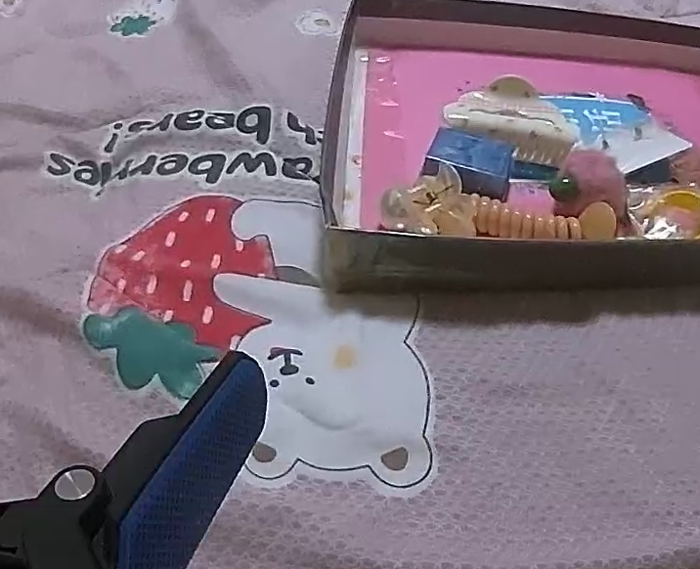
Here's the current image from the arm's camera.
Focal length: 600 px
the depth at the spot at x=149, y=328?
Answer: 24.3 centimeters
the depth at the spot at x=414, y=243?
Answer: 24.3 centimeters
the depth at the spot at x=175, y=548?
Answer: 8.5 centimeters
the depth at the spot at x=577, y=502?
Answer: 19.9 centimeters
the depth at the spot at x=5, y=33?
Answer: 39.8 centimeters
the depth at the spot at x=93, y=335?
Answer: 23.5 centimeters
